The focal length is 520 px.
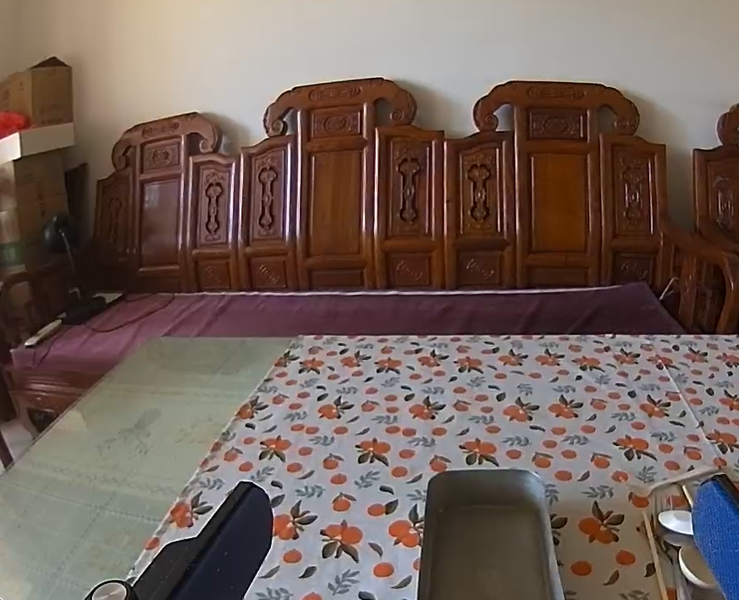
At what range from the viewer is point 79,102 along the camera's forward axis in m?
1.912

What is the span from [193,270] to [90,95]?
95.7 centimetres

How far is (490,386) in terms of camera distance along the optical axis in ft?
2.619

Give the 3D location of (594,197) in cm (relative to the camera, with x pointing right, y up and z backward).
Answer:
(68.2, 32.8, -147.9)

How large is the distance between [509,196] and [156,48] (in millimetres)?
1479

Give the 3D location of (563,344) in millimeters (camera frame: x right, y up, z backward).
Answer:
(356, -82, -912)

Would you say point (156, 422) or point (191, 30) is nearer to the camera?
point (156, 422)

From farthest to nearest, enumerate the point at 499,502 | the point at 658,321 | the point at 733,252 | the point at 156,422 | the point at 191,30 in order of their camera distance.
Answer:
the point at 191,30 → the point at 658,321 → the point at 733,252 → the point at 156,422 → the point at 499,502

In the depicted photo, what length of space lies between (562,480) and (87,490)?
648mm

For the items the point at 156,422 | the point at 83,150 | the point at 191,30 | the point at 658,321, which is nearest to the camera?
the point at 156,422

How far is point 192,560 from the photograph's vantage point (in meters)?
0.085

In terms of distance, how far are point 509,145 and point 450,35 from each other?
0.422 m

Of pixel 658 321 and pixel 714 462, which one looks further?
pixel 658 321

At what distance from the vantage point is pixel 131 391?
0.904 meters

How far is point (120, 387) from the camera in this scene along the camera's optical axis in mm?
925

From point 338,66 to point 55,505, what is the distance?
151.9cm

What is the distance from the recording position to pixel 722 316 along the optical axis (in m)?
0.951

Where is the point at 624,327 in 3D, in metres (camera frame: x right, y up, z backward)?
(0.641, -0.066, -1.204)

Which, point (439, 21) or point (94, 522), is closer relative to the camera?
point (94, 522)

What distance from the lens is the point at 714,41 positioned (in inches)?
50.83

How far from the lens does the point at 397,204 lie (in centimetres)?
164.1

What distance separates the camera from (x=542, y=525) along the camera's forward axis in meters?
0.479

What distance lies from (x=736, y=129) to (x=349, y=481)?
63.28 inches
